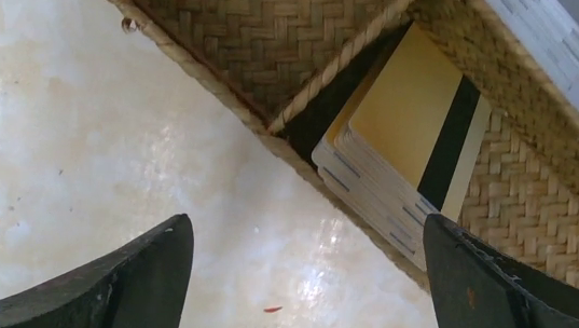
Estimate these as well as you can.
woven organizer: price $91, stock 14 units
<question>Range to the spot at pixel (543,203)?</question>
<answer>9.0 inches</answer>
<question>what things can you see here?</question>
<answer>a woven container with compartments, a stack of gold cards, a pale surface, two dark gripper fingers</answer>
<question>Camera-to-spot at pixel (23,113) range?</question>
<answer>8.5 inches</answer>
<question>Report the depth difference of the spot at pixel (207,138) with respect to the point at (408,125).</question>
<answer>1.6 inches</answer>
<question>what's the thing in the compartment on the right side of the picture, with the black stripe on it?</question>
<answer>a stack of cards</answer>
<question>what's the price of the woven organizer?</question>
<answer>$91</answer>
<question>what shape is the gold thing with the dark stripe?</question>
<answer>it's a rectangle with rounded corners.</answer>
<question>What distance is the spot at pixel (417,315) from the camera at?</question>
<answer>9.5 inches</answer>
